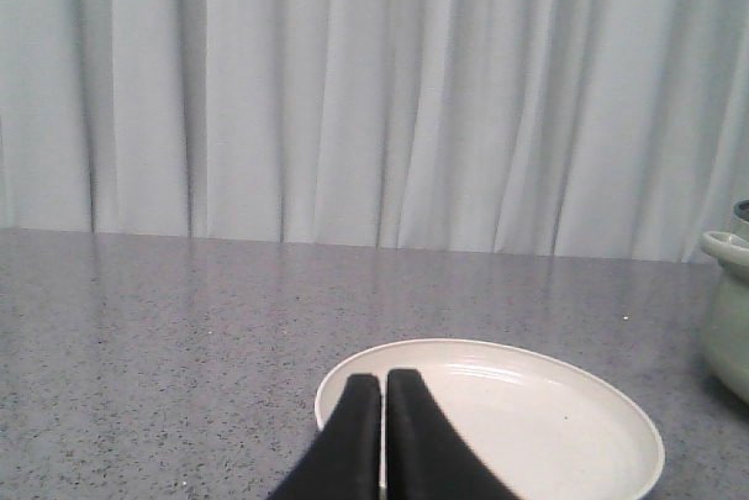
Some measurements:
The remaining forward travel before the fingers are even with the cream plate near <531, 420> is 220 mm.
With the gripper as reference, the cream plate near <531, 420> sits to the right.
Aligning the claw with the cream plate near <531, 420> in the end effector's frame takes 97 mm right and 168 mm down.
